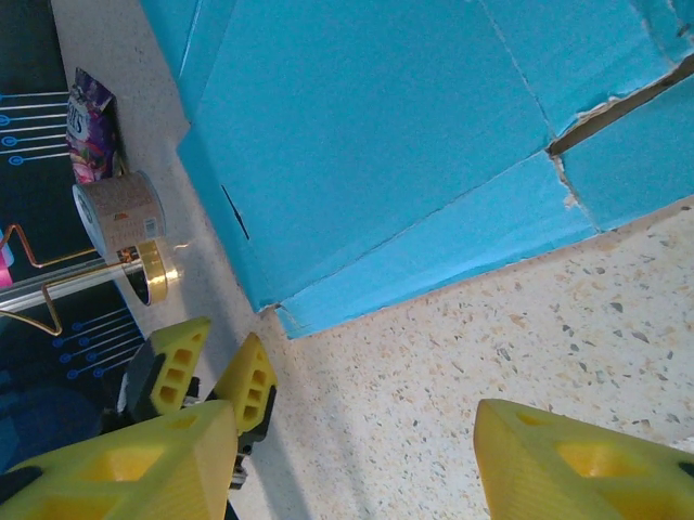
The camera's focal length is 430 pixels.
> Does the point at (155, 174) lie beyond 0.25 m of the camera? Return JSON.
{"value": true}
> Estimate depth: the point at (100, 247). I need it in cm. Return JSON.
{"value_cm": 43.2}
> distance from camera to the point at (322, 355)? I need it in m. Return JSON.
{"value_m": 0.269}
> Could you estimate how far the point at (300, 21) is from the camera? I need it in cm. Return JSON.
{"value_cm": 17.0}
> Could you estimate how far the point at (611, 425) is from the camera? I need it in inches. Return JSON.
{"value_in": 5.3}
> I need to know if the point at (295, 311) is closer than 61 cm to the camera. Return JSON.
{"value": true}
